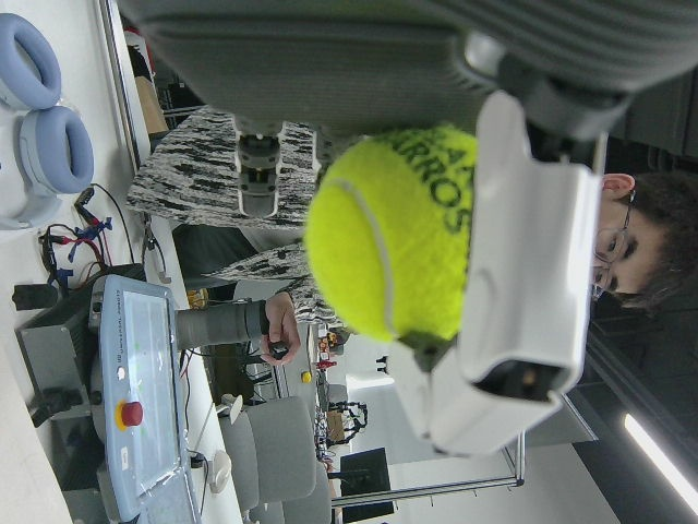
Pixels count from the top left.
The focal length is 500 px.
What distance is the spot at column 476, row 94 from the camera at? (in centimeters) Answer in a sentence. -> The camera is 9.2 centimetres from the spot at column 476, row 94.
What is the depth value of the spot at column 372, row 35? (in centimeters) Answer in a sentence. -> The depth is 7.6 centimetres.
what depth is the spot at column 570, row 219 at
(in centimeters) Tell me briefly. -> About 6.8 centimetres from the camera.
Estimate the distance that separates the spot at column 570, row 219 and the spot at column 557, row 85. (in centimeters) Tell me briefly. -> Close to 1.8 centimetres.
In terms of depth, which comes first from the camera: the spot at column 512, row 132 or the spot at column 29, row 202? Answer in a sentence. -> It looks like the spot at column 512, row 132 is nearer.
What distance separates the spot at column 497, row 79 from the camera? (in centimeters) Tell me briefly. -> Depth: 7.6 centimetres.
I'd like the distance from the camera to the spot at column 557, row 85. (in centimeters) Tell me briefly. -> 6.5 centimetres, roughly.
